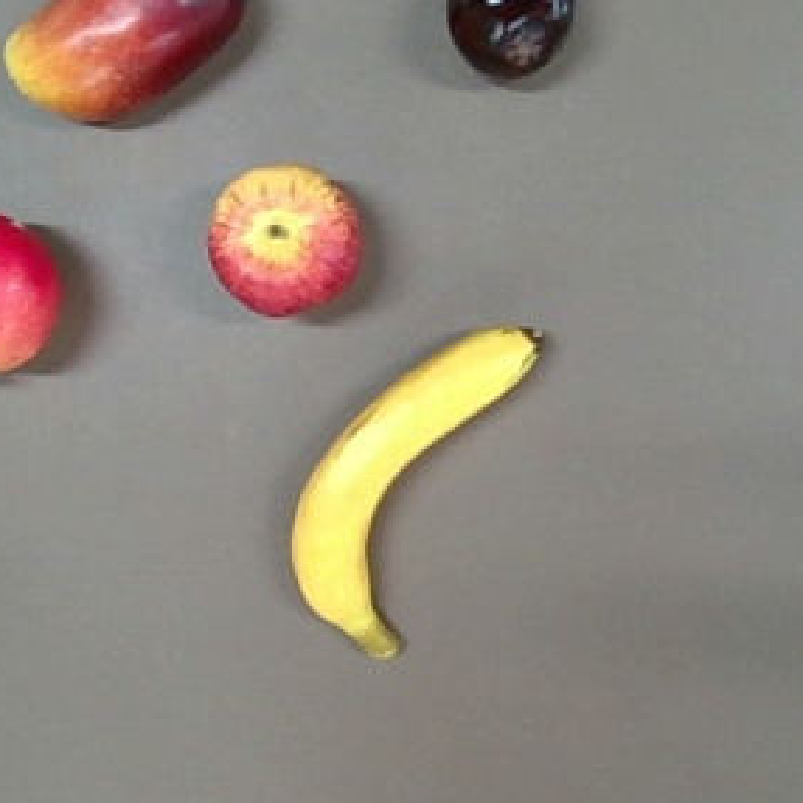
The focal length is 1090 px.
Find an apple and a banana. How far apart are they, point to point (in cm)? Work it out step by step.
Apple: pixel (284, 245), depth ≈ 51.1 cm
Banana: pixel (352, 478), depth ≈ 55.1 cm
Offset across the image ≈ 11.3 cm
Depth offset = 55.1 - 51.1 = 4.0 cm
Straight-line distance = sqrt(offset across the image^2 + depth offset^2) = sqrt(11.3^2 + 4.0^2) = 12.0 cm
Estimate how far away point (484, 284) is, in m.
0.572
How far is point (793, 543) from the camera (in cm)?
58.6
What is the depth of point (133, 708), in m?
0.613
